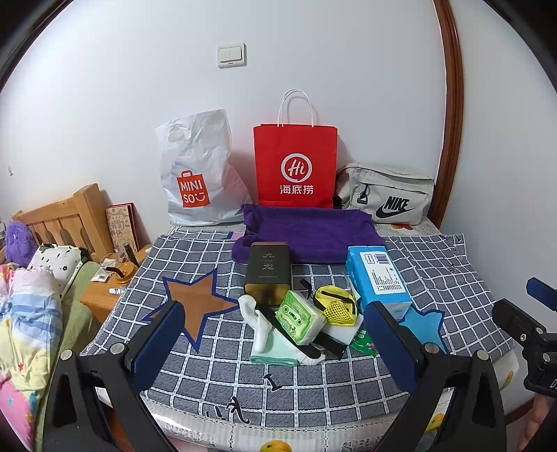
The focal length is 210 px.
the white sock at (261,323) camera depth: 0.31 m.
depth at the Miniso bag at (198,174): 0.50 m.
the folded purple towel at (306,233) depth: 0.58 m.
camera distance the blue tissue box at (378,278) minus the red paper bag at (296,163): -0.21 m.
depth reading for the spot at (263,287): 0.35 m.
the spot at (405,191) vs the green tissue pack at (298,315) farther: The spot at (405,191).
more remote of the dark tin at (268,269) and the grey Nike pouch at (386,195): The grey Nike pouch.
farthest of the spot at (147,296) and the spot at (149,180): The spot at (149,180).
